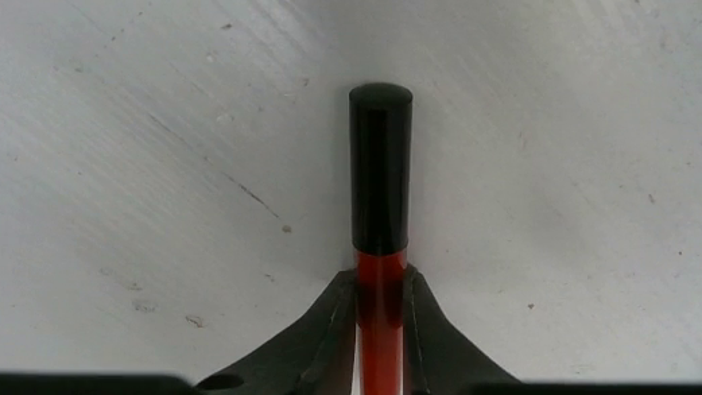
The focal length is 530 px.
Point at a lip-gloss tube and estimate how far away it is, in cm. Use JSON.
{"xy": [380, 107], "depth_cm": 10.7}
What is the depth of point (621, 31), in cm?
10.6
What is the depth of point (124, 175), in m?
0.129
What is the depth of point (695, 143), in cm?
12.1
